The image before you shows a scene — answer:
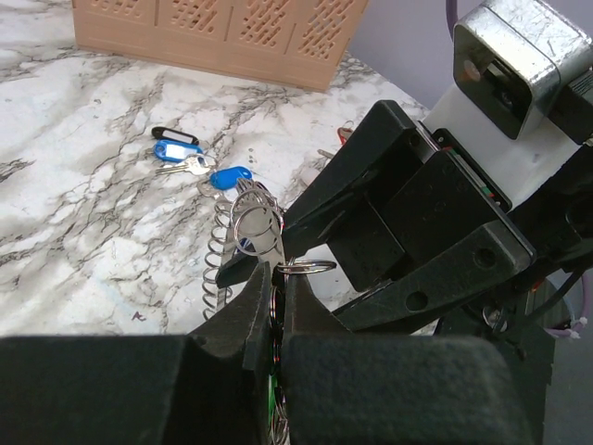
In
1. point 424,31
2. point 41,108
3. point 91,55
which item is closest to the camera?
point 41,108

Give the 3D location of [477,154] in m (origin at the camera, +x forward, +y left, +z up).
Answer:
(0.162, -0.080, 0.033)

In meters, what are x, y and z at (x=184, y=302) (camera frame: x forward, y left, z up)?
(0.285, 0.090, -0.060)

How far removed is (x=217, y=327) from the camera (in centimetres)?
8.4

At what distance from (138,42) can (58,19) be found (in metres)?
0.105

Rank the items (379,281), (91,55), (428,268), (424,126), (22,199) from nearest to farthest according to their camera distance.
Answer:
(428,268), (424,126), (379,281), (22,199), (91,55)

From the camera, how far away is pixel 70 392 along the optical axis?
0.030 metres

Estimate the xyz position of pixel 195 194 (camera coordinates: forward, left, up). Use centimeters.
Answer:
(35.2, 10.1, 3.2)

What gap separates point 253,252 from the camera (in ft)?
0.556

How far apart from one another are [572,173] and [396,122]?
11.1 centimetres

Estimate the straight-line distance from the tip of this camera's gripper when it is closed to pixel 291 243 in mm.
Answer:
44

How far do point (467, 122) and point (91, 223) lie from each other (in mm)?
283

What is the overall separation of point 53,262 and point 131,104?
0.666ft

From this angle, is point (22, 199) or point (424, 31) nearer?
point (22, 199)

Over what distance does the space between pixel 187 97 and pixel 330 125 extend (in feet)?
0.628

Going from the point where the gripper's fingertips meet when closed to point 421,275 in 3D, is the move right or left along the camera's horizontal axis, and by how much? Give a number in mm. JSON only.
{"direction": "right", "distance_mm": 58}

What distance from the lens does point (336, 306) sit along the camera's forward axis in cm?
33.4

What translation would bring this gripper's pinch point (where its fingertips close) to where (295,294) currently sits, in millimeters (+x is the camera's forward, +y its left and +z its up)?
(-41, -5, -1)

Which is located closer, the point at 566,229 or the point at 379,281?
the point at 379,281

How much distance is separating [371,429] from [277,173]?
39.0 cm

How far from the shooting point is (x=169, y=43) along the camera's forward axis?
43.2cm

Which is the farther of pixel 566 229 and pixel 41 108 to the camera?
pixel 41 108

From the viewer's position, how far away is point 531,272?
1.294 feet

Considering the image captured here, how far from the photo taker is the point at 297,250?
8.12 inches

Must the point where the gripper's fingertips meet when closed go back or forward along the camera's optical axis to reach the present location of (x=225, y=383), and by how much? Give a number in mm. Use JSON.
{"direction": "back", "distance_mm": 101}

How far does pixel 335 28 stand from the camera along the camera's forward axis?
0.467 m

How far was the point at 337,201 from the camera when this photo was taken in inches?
7.12
